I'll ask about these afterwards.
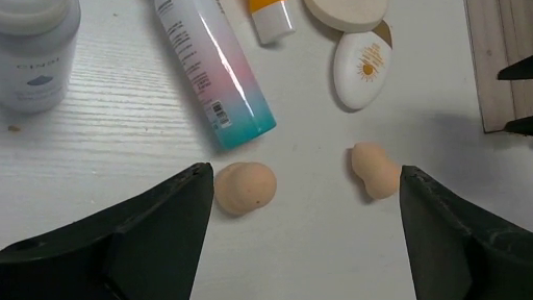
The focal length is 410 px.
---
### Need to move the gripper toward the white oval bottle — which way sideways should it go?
right

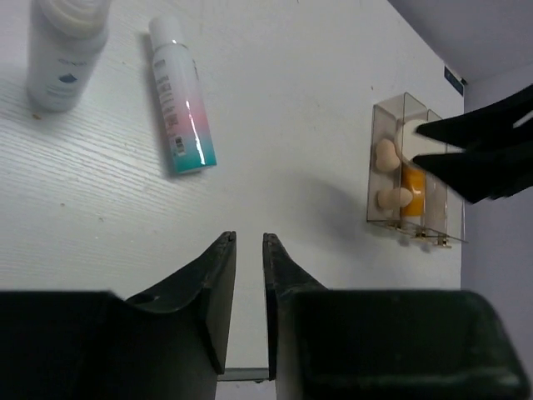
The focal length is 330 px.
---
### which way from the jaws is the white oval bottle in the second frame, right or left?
left

